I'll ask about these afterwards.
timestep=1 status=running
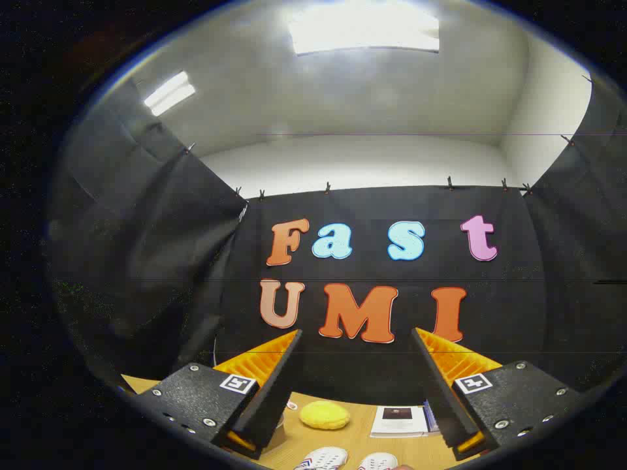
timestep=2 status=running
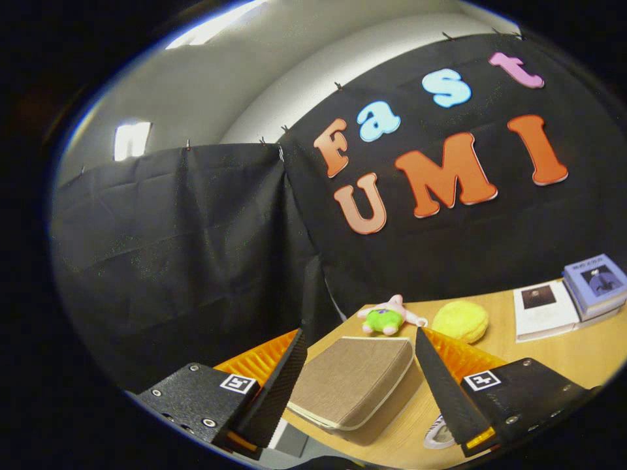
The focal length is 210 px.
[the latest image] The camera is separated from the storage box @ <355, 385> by 0.28 meters.
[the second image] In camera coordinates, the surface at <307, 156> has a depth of 1.36 meters.
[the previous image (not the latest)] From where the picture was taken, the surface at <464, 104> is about 1.60 meters away.
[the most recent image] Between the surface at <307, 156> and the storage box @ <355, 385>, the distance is 1.41 meters.
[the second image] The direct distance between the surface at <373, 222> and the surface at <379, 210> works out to 0.08 meters.
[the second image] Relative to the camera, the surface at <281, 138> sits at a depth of 1.60 meters.
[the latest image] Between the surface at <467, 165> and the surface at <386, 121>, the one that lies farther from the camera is the surface at <386, 121>.
